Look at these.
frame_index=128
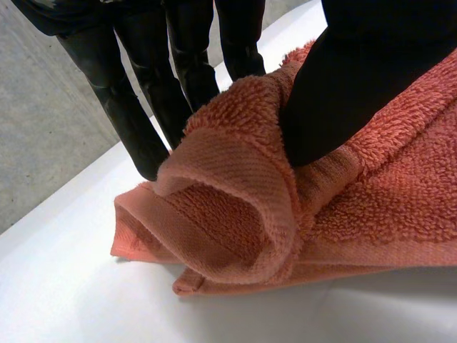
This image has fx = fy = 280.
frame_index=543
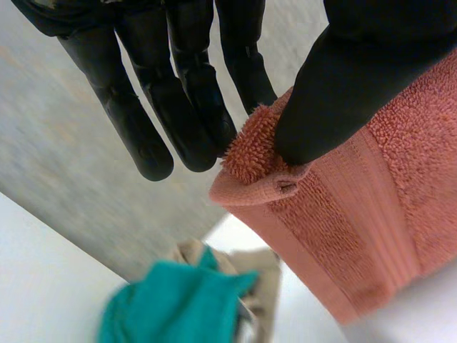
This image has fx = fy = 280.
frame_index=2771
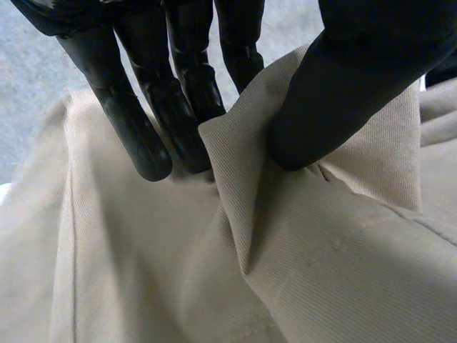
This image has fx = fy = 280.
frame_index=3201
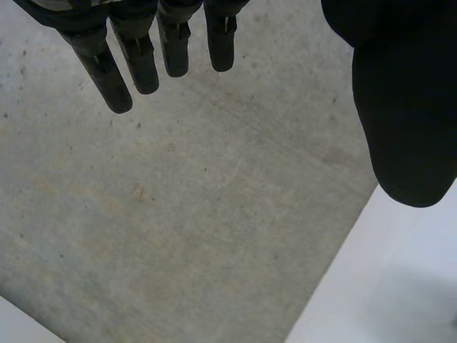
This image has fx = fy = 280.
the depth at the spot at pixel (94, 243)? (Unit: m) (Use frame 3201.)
The camera sees the spot at pixel (94, 243) at a depth of 0.569 meters.
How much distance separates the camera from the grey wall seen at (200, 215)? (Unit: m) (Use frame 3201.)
The grey wall seen at (200, 215) sits 0.573 meters from the camera.
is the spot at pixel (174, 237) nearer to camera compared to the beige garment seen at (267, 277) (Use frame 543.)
no
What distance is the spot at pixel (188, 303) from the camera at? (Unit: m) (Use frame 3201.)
The estimated depth of the spot at pixel (188, 303) from the camera is 0.557 meters.
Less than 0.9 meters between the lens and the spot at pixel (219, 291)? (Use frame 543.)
yes
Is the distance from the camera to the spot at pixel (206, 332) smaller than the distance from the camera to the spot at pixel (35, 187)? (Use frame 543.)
yes
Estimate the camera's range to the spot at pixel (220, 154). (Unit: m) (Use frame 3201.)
The scene depth at the spot at pixel (220, 154) is 0.586 meters.
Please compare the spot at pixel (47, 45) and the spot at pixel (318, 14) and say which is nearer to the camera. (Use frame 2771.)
When the spot at pixel (47, 45) and the spot at pixel (318, 14) are compared by distance to the camera, the closer is the spot at pixel (47, 45).
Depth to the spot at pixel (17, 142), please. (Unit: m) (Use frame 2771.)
The scene depth at the spot at pixel (17, 142) is 0.575 meters.
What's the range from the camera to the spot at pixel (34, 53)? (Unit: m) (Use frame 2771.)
Looking through the camera, the spot at pixel (34, 53) is about 0.540 meters away.
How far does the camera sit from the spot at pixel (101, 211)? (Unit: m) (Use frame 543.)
In camera coordinates, the spot at pixel (101, 211) has a depth of 0.643 meters.
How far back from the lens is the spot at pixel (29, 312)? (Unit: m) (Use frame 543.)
The distance from the camera to the spot at pixel (29, 312) is 0.465 meters.
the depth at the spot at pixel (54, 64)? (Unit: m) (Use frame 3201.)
Looking through the camera, the spot at pixel (54, 64) is about 0.605 meters away.
